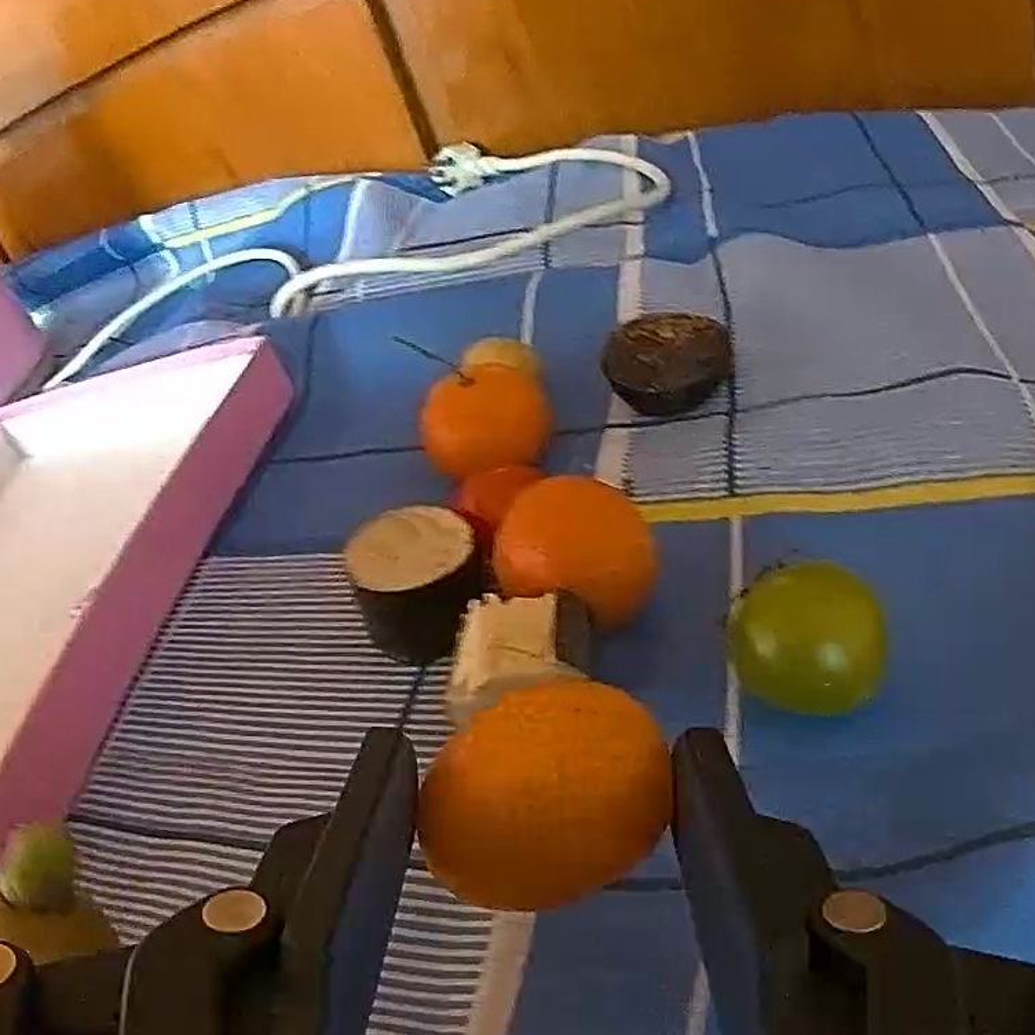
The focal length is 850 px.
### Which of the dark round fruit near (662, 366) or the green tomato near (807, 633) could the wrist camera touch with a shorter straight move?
The green tomato.

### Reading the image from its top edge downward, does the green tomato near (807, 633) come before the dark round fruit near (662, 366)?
No.

